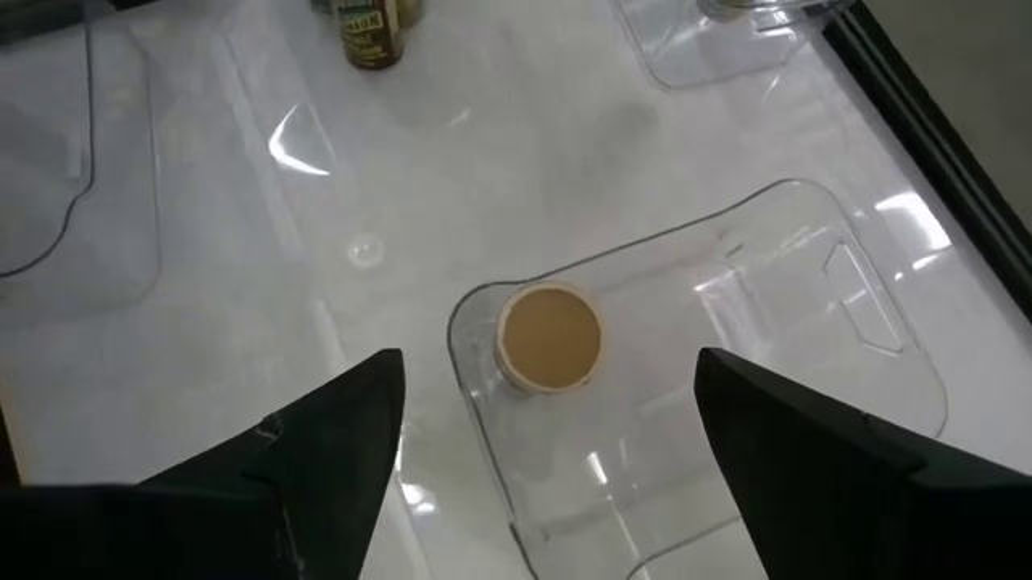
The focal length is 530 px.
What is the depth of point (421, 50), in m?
0.45
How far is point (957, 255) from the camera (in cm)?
44.2
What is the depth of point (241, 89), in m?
0.43
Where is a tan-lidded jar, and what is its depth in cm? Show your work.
Position in the image: (550, 339)
Edge pixels: (549, 284), (549, 392)
Apparent size = 392 - 284 = 108 px
Physical size ≈ 5.8 cm
Depth = focal length * physical size / apparent size = 530 * 5.8 / 108 = 28.5 cm
